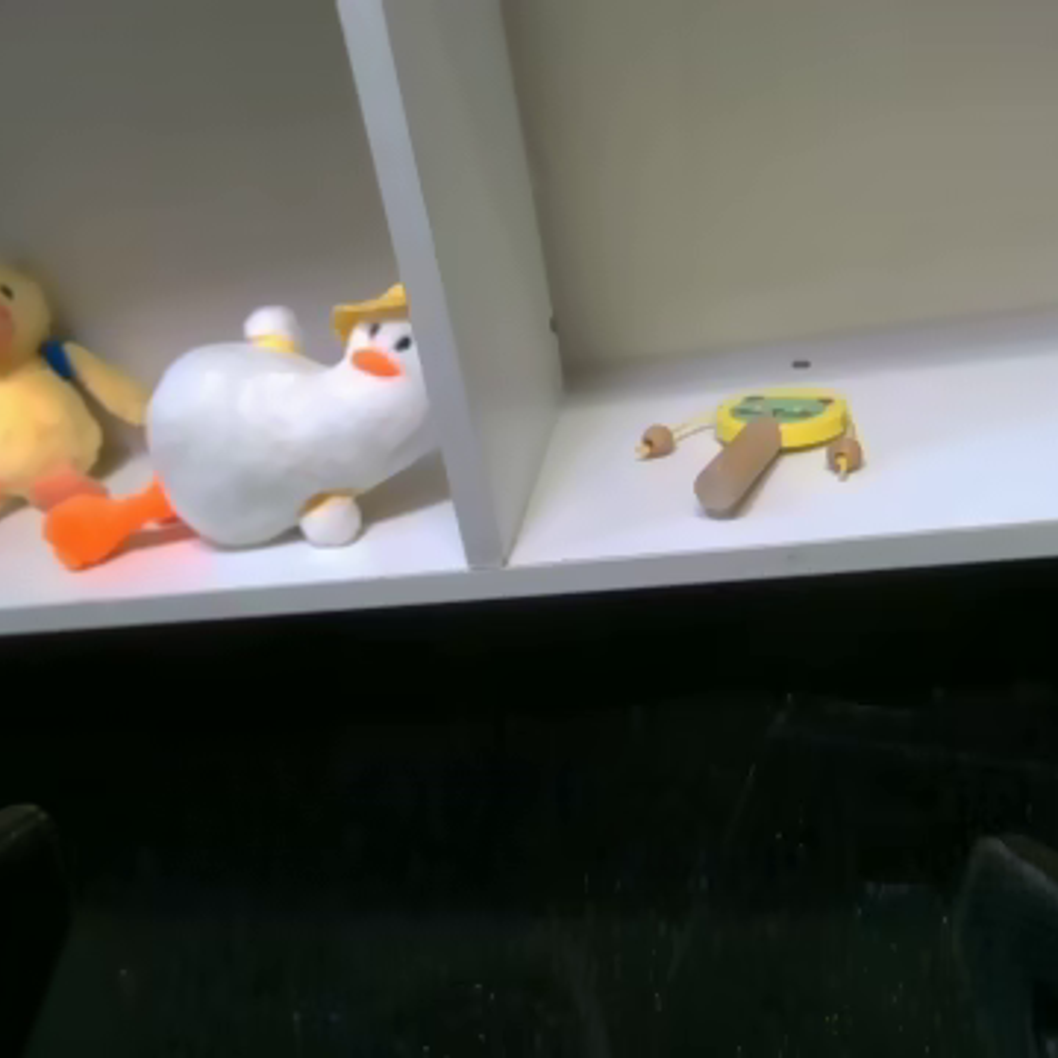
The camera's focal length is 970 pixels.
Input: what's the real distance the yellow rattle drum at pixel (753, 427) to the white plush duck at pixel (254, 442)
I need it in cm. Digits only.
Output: 18.0
